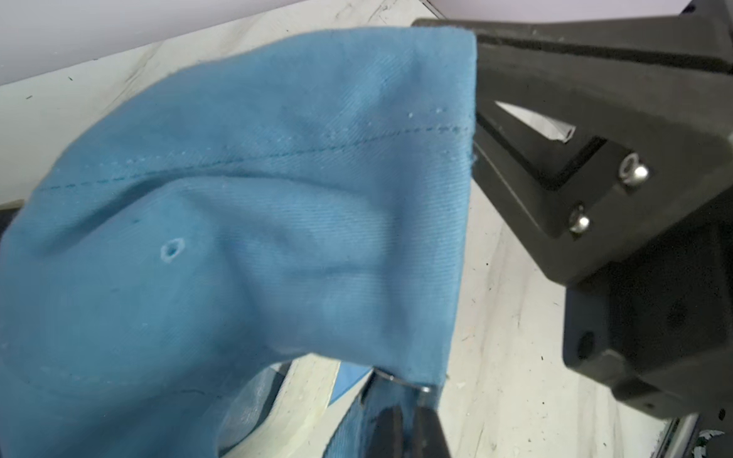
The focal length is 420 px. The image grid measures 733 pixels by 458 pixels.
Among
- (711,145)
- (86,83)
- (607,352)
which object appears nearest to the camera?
(711,145)

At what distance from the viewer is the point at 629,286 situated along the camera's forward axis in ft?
0.36

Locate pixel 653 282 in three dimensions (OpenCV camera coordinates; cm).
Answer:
(7.4, 1.3, 10.2)

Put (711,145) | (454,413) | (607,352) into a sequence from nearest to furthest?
(711,145) → (607,352) → (454,413)

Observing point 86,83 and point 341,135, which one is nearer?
point 341,135

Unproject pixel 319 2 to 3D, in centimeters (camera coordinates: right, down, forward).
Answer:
(-7.2, -33.5, 65.3)

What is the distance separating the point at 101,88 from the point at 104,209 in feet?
1.50

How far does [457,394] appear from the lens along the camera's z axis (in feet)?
1.36

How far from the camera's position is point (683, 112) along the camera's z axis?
0.259ft

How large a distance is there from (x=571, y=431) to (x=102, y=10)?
0.66 metres

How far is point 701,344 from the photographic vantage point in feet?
0.28

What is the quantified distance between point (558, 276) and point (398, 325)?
0.06 meters

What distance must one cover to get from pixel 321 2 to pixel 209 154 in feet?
2.06

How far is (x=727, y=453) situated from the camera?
36.5 cm

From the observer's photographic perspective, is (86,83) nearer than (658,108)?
No

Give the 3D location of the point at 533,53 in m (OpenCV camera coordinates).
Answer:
(0.041, -0.040, 0.096)

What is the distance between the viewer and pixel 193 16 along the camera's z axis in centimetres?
57.2

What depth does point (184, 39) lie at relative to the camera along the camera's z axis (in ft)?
1.82

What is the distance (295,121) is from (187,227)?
1.58 inches

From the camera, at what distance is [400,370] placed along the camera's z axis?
101 millimetres

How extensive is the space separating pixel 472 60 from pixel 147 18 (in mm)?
568

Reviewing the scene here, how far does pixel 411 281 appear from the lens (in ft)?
0.33
